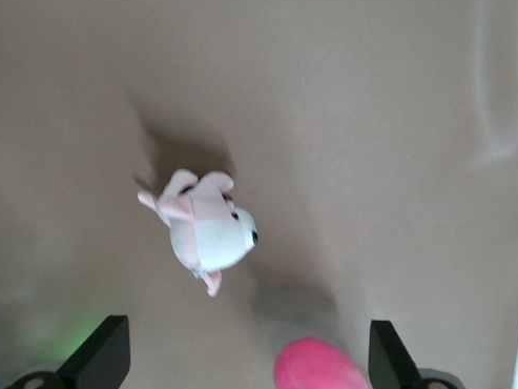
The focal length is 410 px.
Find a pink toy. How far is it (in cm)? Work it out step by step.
Location: (212, 233)
Endpoints: (174, 173), (235, 263)
Apparent span = √((235 - 174)² + (263 - 173)²) = 109 px
Actual span ≈ 16.0 cm
Distance from the camera = focal length · actual span / apparent span = 410 · 16.0 / 109 = 60.2 cm
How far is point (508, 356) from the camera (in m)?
0.960
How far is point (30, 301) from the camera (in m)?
0.771
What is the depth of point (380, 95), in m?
0.567
